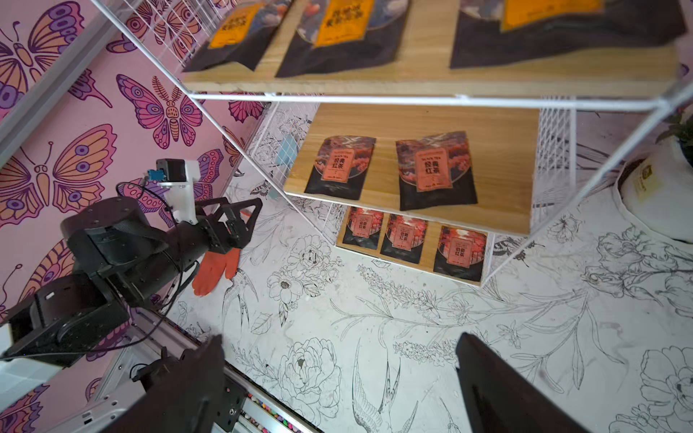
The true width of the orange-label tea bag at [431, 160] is 1.4 inches.
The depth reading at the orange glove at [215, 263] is 25.4 inches.
